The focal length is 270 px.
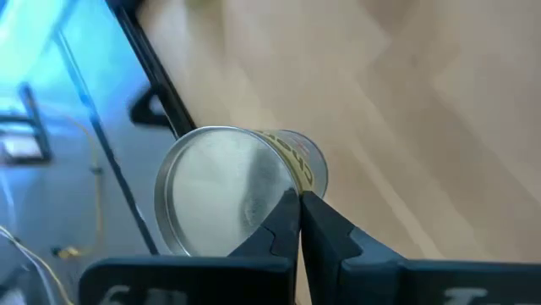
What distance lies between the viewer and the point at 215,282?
1.40 inches

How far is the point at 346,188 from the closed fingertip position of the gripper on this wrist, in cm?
18.2

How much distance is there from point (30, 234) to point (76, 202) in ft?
2.590

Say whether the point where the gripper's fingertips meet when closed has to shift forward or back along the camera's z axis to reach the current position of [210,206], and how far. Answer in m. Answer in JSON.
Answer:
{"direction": "forward", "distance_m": 0.020}

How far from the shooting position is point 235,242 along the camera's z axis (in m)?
0.128

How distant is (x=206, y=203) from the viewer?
129 millimetres

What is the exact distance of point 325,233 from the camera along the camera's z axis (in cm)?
7.0

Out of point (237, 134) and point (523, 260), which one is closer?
point (237, 134)

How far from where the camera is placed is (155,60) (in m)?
0.402

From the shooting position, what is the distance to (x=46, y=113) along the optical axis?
2.246 metres

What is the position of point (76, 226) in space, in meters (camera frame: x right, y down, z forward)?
(-1.460, 0.527, 2.012)

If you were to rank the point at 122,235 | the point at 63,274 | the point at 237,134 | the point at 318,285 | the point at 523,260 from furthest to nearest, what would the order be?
the point at 63,274 > the point at 122,235 > the point at 523,260 > the point at 237,134 > the point at 318,285

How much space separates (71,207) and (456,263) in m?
2.571

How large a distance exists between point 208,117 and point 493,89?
0.302 metres

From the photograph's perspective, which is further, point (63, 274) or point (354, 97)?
point (63, 274)

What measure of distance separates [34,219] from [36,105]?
0.963 metres

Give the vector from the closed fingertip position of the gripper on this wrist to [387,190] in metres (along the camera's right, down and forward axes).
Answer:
(0.099, 0.014, 0.151)

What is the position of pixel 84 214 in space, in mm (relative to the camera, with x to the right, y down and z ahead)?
(-1362, 428, 1963)

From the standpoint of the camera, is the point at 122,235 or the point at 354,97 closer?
the point at 354,97

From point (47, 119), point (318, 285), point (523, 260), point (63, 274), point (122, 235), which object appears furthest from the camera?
point (47, 119)

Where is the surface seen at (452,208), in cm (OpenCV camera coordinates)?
(15.6, 4.6, 23.6)

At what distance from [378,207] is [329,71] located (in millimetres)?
147

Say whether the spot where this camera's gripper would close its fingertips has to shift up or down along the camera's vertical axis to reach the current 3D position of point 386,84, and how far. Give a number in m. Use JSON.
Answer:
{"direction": "up", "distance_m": 0.087}

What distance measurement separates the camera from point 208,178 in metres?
0.127

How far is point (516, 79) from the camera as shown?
216 mm

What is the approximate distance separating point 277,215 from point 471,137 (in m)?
0.226

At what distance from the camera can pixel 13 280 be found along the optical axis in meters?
2.412
